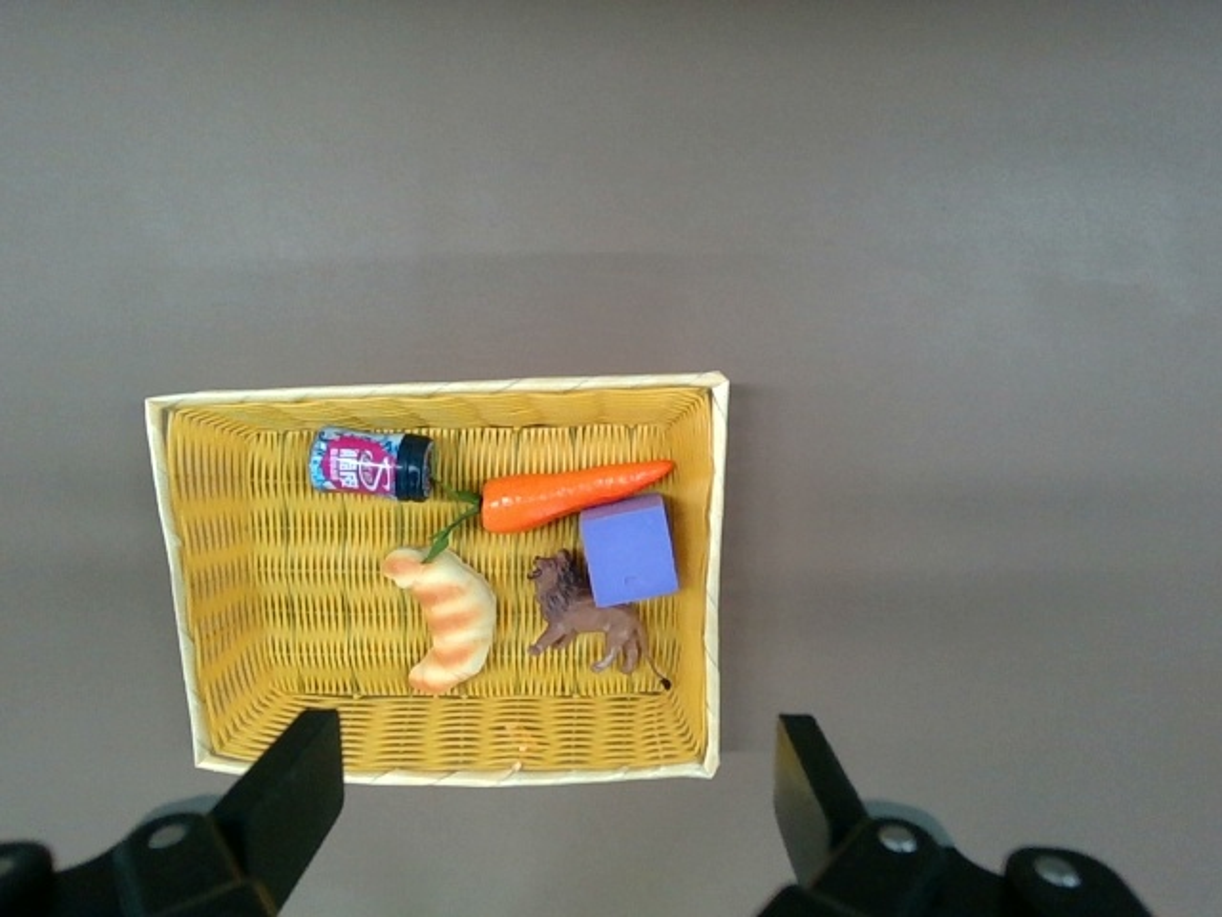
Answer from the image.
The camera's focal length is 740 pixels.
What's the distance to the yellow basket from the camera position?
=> Roughly 0.541 m from the viewpoint.
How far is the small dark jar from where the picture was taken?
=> Close to 0.511 m.
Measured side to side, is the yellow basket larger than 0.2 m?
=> yes
